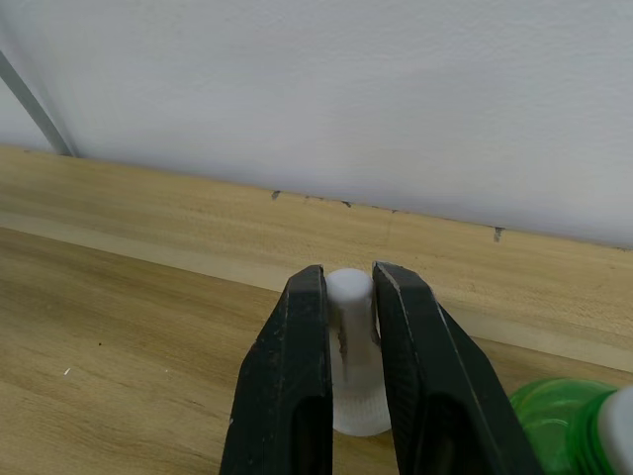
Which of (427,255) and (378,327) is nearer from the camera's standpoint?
(378,327)

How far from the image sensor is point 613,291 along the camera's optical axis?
5.46 inches

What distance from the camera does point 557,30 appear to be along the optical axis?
0.390 ft

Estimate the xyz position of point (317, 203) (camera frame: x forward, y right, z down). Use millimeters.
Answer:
(175, 1, -15)

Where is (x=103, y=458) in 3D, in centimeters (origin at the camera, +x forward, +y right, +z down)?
(11.2, -6.2, 6.5)

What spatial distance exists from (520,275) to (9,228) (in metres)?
0.228

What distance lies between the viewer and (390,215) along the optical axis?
169 mm

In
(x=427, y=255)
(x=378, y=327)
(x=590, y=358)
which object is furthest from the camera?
(x=427, y=255)

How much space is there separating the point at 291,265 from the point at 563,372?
0.099m

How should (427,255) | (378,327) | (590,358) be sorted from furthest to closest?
(427,255)
(590,358)
(378,327)

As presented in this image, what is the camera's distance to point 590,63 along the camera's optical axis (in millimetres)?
122

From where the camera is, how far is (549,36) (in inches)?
4.75

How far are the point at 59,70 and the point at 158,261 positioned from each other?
123 millimetres

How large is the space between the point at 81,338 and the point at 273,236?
0.265 feet

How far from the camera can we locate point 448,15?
0.412ft

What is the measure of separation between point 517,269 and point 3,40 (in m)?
0.266

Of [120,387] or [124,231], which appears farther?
[124,231]

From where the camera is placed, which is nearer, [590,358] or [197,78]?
[590,358]

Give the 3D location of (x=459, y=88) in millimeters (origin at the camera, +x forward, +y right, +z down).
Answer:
(141, 53, -55)

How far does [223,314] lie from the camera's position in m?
0.141

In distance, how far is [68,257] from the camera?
0.167 m

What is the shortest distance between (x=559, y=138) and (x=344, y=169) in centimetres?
8.8

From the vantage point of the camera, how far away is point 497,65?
0.132 m
